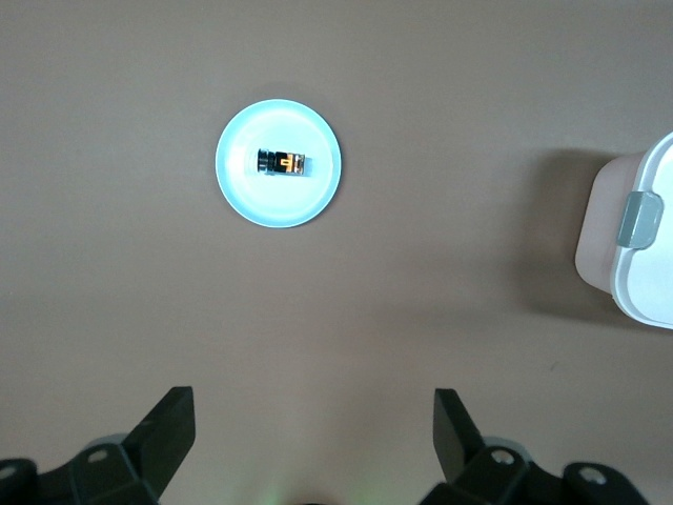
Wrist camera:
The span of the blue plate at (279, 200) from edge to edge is 18.3 cm.
